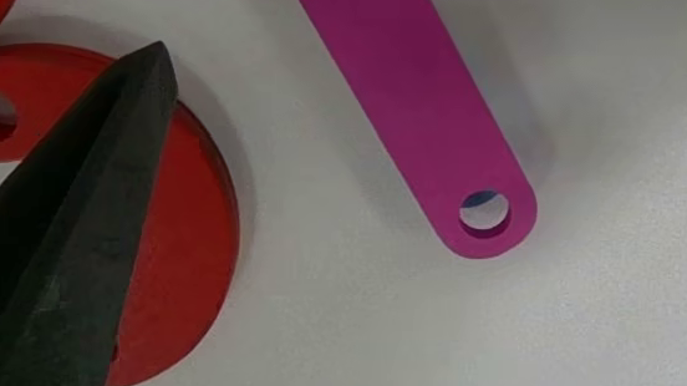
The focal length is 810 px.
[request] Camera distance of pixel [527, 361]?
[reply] 17.4 centimeters
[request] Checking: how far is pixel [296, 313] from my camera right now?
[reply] 17.3 centimeters
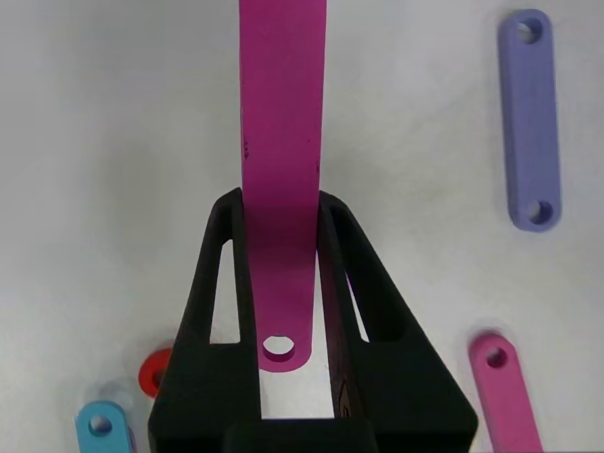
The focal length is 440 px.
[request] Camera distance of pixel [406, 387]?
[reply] 7.3 centimeters
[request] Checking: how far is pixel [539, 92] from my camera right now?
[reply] 18.5 centimeters
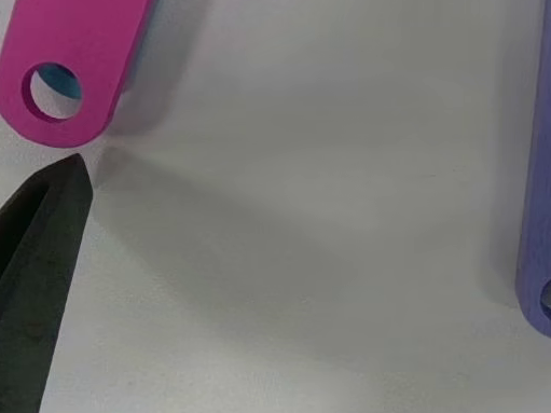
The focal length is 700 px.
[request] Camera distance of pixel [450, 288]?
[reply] 13.5 centimeters
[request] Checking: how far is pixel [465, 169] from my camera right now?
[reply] 12.9 centimeters
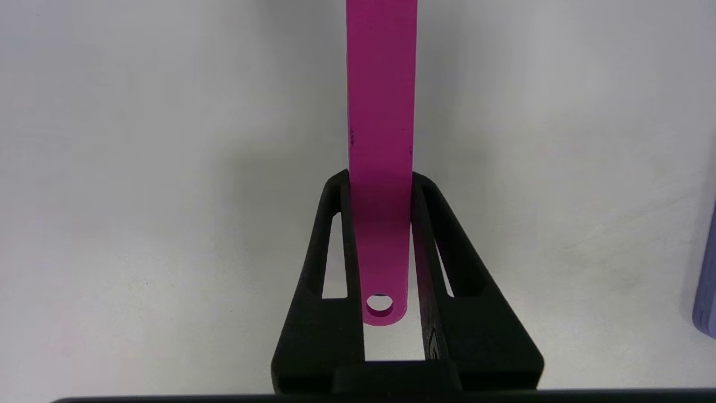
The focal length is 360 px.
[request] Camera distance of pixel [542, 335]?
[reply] 15.4 centimeters
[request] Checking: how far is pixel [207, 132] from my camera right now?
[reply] 14.2 centimeters
